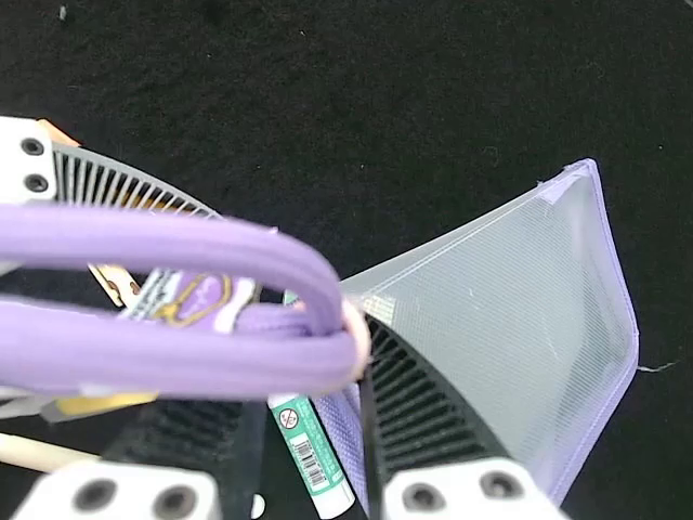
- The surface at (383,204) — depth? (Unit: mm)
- 292mm.
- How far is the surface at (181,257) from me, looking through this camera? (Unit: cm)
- 7.2cm.
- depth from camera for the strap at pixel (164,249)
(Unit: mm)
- 71mm.
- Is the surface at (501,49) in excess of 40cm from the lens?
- No.
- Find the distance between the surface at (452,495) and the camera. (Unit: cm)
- 7.5cm.
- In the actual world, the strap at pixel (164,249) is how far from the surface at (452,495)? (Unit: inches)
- 2.2in.
